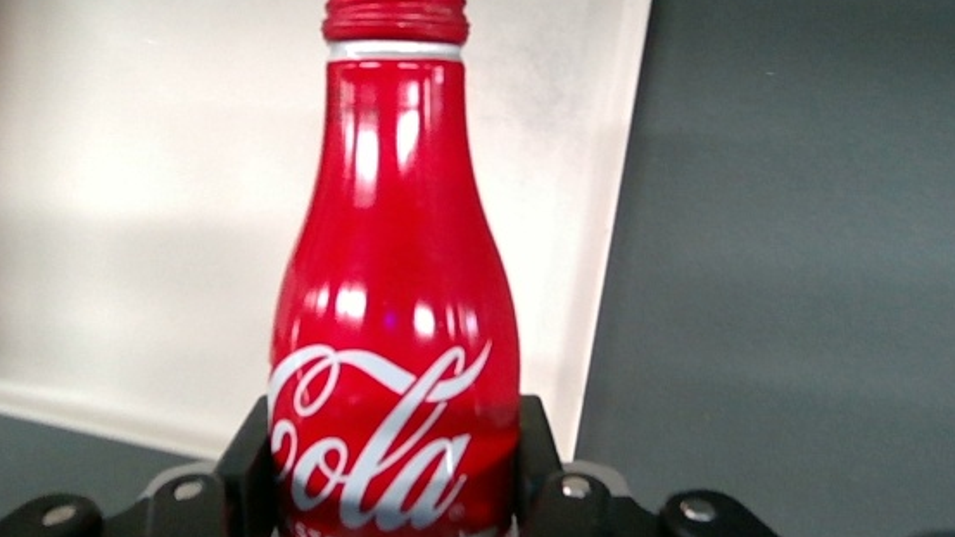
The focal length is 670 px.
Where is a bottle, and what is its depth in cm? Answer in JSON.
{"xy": [396, 366], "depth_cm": 11.1}
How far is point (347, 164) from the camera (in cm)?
11.7
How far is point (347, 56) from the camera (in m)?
0.117
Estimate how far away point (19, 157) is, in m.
0.333
